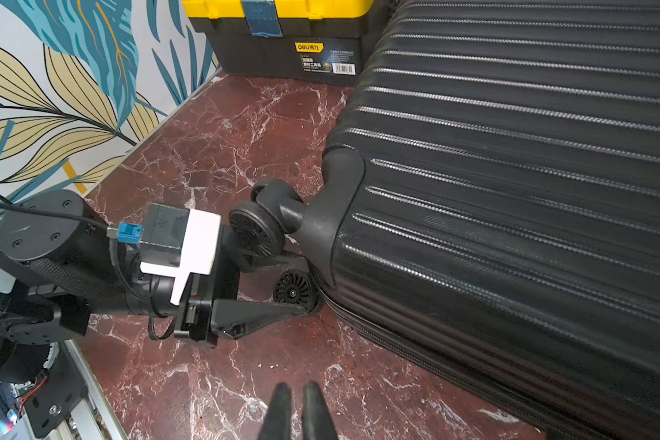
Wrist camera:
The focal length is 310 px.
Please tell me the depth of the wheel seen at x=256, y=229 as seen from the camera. Looks like 246mm.
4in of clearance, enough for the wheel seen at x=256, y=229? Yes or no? yes
